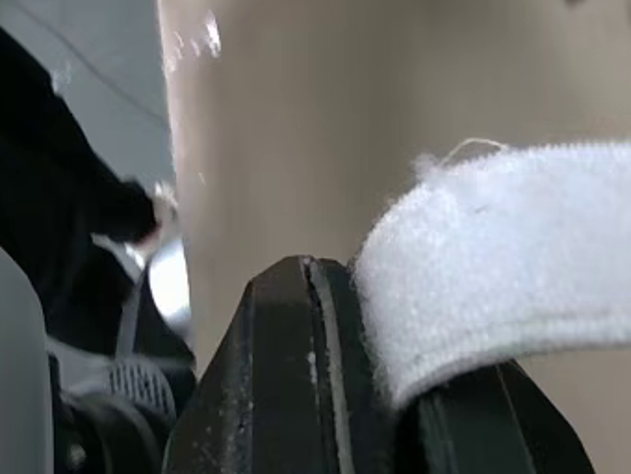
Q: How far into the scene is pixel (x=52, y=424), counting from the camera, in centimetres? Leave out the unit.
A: 25.0
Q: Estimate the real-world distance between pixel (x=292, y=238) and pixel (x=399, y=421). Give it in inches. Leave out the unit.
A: 5.8
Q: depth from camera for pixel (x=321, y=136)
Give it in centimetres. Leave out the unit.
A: 22.0
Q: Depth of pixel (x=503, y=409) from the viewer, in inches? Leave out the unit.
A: 2.5
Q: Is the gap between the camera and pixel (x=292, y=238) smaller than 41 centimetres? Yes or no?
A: yes
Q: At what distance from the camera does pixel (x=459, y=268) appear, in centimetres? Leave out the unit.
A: 6.5
